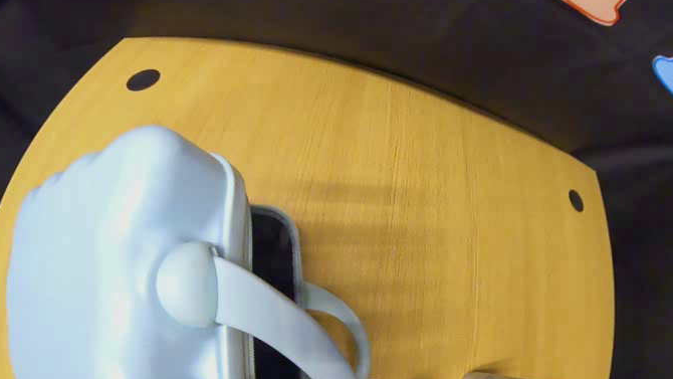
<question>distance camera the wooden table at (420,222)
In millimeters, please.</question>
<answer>434 millimeters</answer>
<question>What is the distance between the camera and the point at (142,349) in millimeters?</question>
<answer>84 millimeters</answer>
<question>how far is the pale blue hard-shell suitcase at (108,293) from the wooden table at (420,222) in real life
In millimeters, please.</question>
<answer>400 millimeters</answer>
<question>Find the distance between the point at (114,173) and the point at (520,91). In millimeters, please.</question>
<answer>612 millimeters</answer>
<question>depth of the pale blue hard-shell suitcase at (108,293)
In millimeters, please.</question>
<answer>88 millimeters</answer>
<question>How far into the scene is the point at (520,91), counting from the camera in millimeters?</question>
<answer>503 millimeters</answer>
